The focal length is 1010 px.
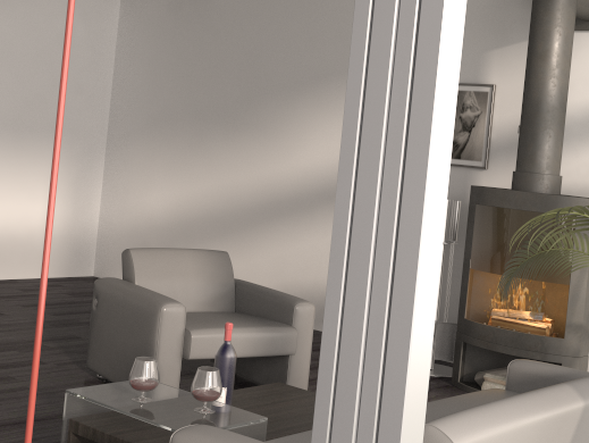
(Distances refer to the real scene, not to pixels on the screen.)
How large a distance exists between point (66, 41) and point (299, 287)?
5.65m

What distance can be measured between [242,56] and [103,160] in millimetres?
1916

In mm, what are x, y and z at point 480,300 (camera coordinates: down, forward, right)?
(494, 6327, 1171)

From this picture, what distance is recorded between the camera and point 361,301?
1.40m

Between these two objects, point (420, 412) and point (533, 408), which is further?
point (533, 408)

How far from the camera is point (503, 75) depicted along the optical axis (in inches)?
264

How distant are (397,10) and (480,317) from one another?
5.14m

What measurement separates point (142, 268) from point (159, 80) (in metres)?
3.68

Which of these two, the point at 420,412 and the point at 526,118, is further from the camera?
the point at 526,118

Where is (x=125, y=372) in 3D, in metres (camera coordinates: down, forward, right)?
(0.76, 5.23, -0.86)

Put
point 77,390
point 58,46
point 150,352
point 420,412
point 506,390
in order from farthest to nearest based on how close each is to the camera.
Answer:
point 58,46 > point 150,352 > point 506,390 > point 77,390 > point 420,412

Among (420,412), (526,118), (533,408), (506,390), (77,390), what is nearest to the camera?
(420,412)

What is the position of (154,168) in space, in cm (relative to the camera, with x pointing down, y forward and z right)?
(-47, 896, -124)

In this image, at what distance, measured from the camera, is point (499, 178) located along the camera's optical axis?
672cm

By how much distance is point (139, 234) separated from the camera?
908cm

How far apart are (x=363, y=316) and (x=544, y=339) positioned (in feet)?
15.1

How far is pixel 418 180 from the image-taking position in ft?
4.42

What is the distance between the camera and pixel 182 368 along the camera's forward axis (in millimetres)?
6020

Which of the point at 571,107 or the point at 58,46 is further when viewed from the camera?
the point at 58,46

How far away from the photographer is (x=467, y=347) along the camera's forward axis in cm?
635

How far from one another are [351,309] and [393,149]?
232 mm

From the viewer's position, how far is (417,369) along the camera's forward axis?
1.37 m

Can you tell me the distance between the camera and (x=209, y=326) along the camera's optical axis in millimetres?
5131
